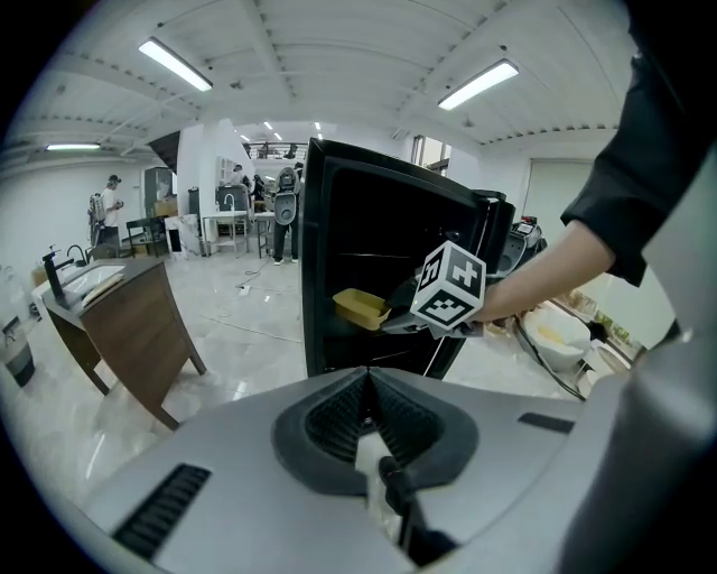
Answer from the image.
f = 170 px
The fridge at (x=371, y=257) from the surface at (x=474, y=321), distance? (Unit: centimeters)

They're about 24.2 centimeters apart.

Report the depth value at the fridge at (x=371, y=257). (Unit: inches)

14.8 inches or so.

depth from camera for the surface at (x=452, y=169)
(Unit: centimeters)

359.0 centimeters from the camera.

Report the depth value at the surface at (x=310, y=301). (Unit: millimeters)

Depth: 258 millimeters.

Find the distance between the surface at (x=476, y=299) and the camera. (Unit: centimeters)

It's roughly 16.7 centimeters from the lens.

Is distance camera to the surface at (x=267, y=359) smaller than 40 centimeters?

No

